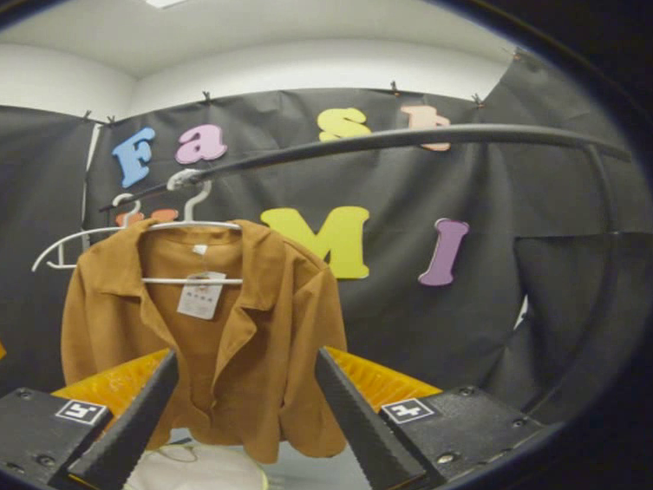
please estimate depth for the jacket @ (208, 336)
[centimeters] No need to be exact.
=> 32
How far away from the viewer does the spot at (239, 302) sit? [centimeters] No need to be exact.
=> 28
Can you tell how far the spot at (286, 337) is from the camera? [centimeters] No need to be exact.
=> 31
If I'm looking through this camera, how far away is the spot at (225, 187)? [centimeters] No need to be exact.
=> 84
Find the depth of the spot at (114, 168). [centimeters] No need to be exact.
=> 83
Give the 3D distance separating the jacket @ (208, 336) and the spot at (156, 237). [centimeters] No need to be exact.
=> 18
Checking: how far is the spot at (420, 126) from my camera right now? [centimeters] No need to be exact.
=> 81
